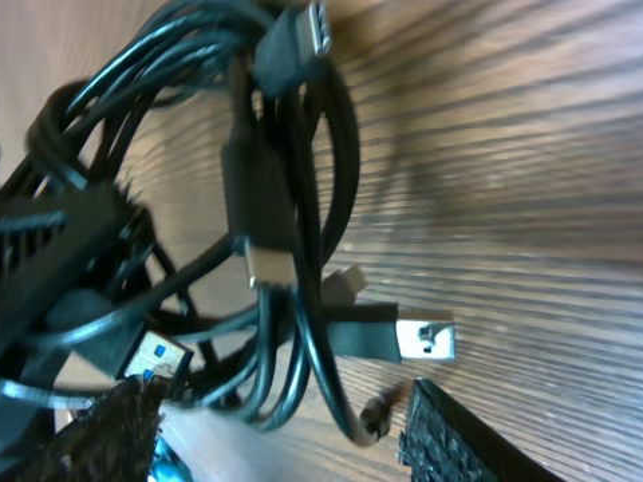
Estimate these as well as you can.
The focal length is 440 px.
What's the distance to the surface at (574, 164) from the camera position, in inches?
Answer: about 4 in
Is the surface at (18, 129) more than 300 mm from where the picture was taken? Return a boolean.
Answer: true
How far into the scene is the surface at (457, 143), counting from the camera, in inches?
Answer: about 5 in
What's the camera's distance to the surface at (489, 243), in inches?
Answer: about 5 in
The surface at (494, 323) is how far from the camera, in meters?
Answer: about 0.13 m
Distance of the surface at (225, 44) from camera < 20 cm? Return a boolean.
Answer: true
